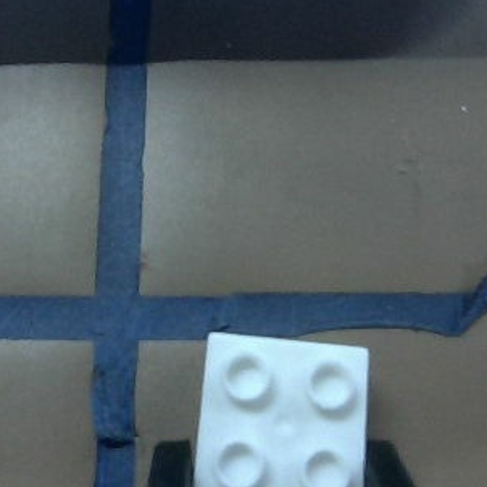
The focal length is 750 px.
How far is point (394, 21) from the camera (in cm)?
19.0
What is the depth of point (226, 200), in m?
0.18
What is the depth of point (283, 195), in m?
0.18
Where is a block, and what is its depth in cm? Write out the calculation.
Position in the image: (284, 403)
Edge pixels: (201, 418), (364, 434)
Size in the image = √((364 - 201)² + (434 - 418)²) = 164 px
True size ≈ 3.2 cm
Depth = focal length · true size / size in the image = 750 · 3.2 / 164 = 14.6 cm
